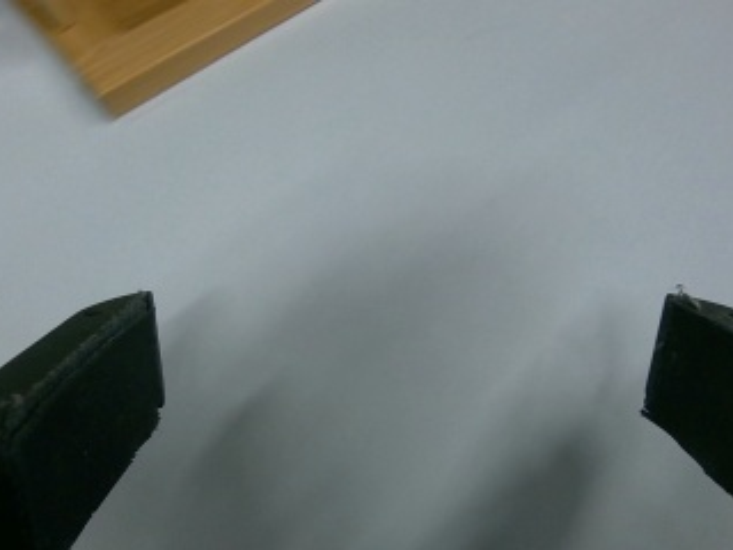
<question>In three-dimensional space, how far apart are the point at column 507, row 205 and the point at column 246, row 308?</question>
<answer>0.078 metres</answer>
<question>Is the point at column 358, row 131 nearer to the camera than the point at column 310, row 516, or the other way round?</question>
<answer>the point at column 310, row 516</answer>
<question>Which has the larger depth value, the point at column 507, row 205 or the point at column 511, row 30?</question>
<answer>the point at column 511, row 30</answer>
